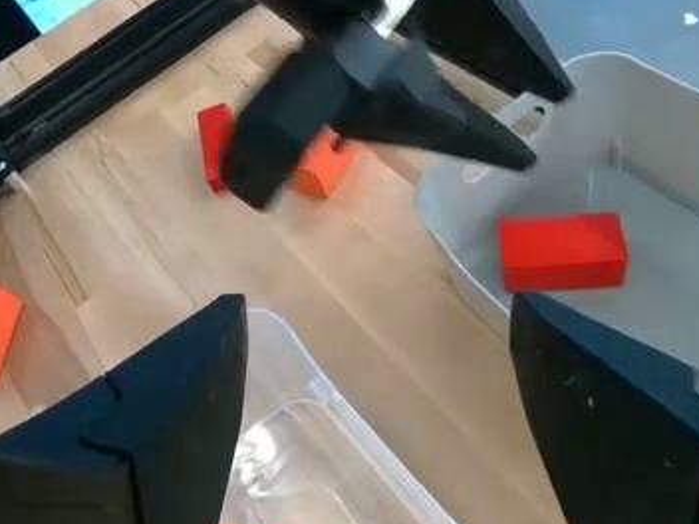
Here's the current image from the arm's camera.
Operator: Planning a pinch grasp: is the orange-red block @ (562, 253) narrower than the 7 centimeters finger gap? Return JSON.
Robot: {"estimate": true}
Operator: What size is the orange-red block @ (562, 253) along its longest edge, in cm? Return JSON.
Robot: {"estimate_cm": 6.0}
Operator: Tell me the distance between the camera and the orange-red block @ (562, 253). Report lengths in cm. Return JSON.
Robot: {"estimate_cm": 32.4}
